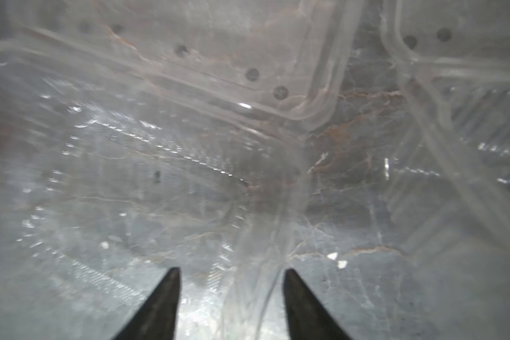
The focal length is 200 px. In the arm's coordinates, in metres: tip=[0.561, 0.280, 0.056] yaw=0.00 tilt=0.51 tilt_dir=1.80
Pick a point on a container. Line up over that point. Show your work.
Container: at (120, 184)
Going straight down, the gripper lands at: (242, 250)
Offset right in the picture ≈ -0.088 m
Offset up in the picture ≈ 0.039 m
Picture right, in the arm's axes = (cos(yaw), sin(yaw)) = (cos(0.00), sin(0.00)) = (1.000, 0.000)
Picture up, in the arm's axes = (-sin(yaw), cos(yaw)) = (0.000, 1.000)
Move = offset right × picture right + offset up × picture up = -0.088 × (1.000, 0.000) + 0.039 × (0.000, 1.000) = (-0.088, 0.039) m
Target = tip + move = (0.561, 0.280) + (-0.088, 0.039) = (0.473, 0.319) m
Length of the move = √((-0.088)² + 0.039²) = 0.096 m
Lined up before moving (within 0.02 m)? 0.096 ≥ 0.02, so no
